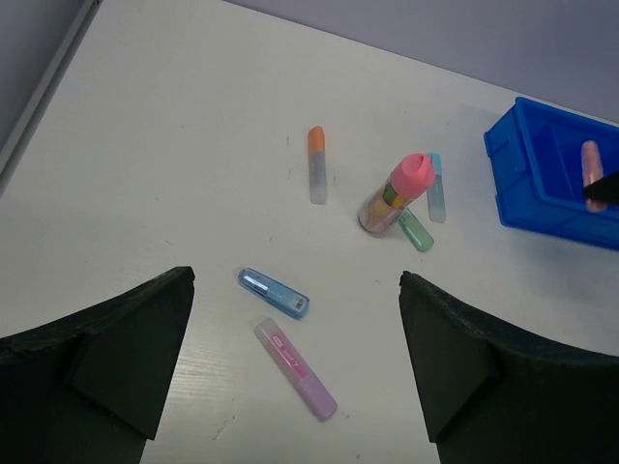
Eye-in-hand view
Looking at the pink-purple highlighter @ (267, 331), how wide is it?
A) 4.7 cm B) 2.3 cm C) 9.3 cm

B

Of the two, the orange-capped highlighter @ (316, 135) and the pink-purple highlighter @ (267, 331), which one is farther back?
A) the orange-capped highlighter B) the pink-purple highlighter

A

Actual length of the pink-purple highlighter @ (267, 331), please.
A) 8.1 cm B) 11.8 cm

B

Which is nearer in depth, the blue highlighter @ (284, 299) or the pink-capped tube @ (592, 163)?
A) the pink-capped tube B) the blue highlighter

B

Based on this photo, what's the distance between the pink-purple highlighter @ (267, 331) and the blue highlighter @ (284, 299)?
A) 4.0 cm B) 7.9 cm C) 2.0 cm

A

